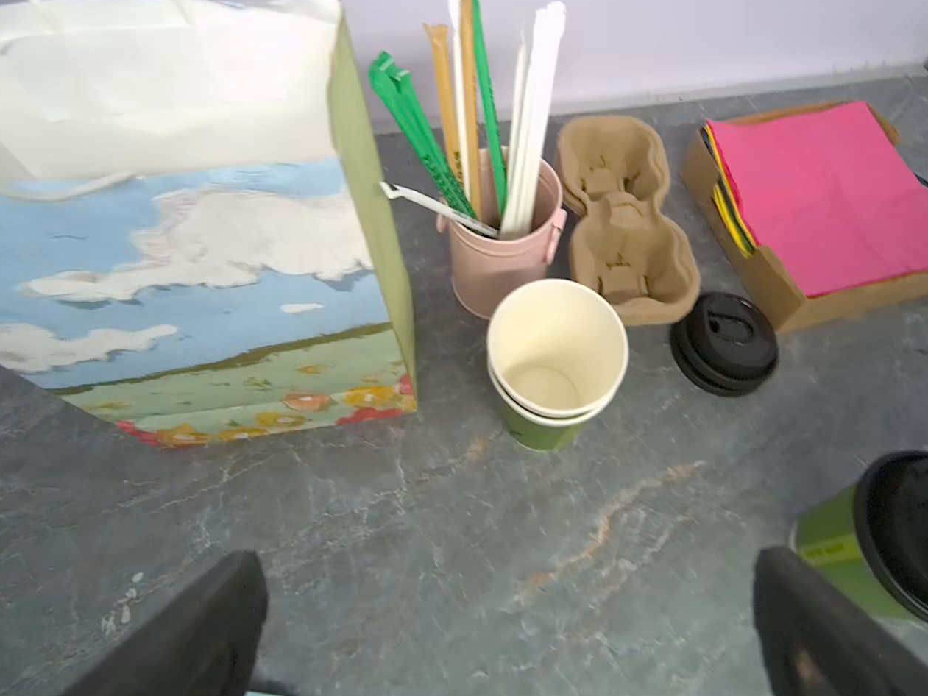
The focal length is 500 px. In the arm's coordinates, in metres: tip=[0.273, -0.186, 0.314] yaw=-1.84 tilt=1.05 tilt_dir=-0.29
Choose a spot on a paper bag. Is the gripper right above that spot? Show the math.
Paper bag: pixel (127, 210)
Where the gripper would land: (472, 632)
Gap right in the picture ≈ -0.142 m
Gap up in the picture ≈ 0.126 m
Picture right, in the arm's axes = (cos(yaw), sin(yaw)) = (cos(-1.84), sin(-1.84)) = (-0.266, -0.964)
Picture up, in the arm's axes = (-sin(yaw), cos(yaw)) = (0.964, -0.266)
Move = gap right * picture right + gap up * picture up = -0.142 * (-0.266, -0.964) + 0.126 * (0.964, -0.266) = (0.159, 0.103) m
New position = tip + move = (0.273, -0.186) + (0.159, 0.103) = (0.432, -0.083) m
Distance to move = sqrt(0.159^2 + 0.103^2) = 0.189 m
Lined up (within 0.02 m)? 0.189 >= 0.02, so no
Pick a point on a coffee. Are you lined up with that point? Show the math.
Coffee: pixel (853, 553)
Where the gripper would land: (472, 632)
Gap right in the picture ≈ 0.223 m
Gap up in the picture ≈ 0.035 m
Picture right, in the arm's axes = (cos(yaw), sin(yaw)) = (cos(-1.84), sin(-1.84)) = (-0.266, -0.964)
Picture up, in the arm's axes = (-sin(yaw), cos(yaw)) = (0.964, -0.266)
Move = gap right * picture right + gap up * picture up = 0.223 * (-0.266, -0.964) + 0.035 * (0.964, -0.266) = (-0.026, -0.224) m
New position = tip + move = (0.273, -0.186) + (-0.026, -0.224) = (0.247, -0.410) m
Distance to move = sqrt((-0.026)^2 + (-0.224)^2) = 0.226 m
Lined up (within 0.02 m)? 0.226 >= 0.02, so no
